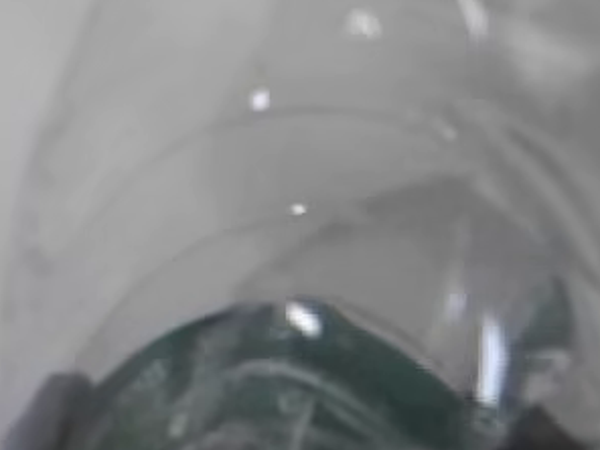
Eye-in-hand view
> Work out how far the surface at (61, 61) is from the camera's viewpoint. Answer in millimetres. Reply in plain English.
The camera is 326 mm from the surface at (61, 61).
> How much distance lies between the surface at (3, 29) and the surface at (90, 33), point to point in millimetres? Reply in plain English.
~43 mm
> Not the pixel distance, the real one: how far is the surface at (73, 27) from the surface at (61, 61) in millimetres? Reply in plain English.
About 12 mm apart.
